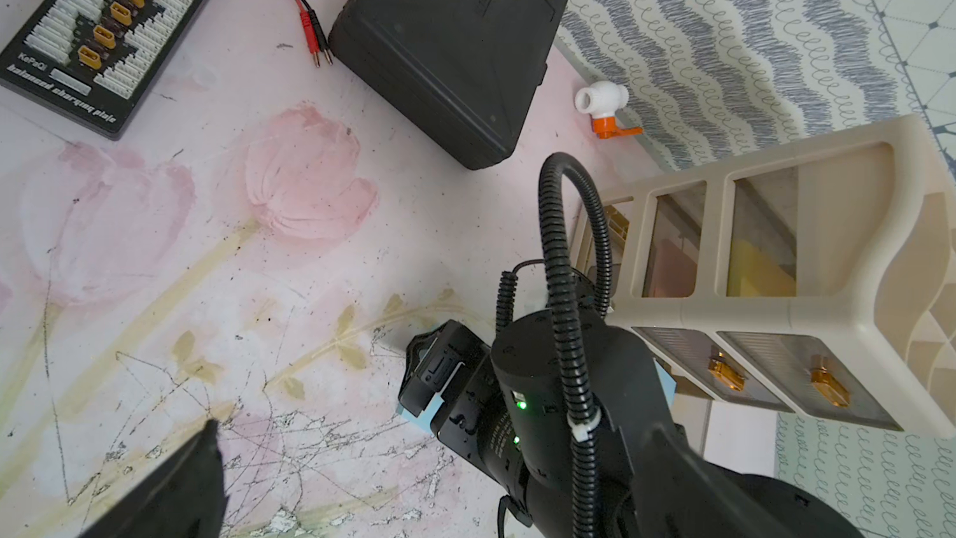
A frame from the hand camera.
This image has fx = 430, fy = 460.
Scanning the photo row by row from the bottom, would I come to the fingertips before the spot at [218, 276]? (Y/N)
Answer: Y.
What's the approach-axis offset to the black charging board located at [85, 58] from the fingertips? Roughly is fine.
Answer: I'd say 21 centimeters.
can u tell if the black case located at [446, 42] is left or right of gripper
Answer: The answer is right.
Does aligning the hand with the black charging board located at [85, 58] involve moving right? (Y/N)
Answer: N
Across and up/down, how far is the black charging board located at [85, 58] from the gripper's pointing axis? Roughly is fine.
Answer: Aligning the claw with the black charging board located at [85, 58] in the gripper's own frame takes 21 centimeters to the left and 5 centimeters up.
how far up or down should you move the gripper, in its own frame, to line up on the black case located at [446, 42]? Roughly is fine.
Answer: In the gripper frame, the vertical correction needed to align with the black case located at [446, 42] is 4 centimeters up.
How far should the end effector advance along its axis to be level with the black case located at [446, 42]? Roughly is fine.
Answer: The black case located at [446, 42] is 33 centimeters ahead.
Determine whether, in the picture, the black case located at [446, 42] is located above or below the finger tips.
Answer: The black case located at [446, 42] appears above the finger tips in the picture.
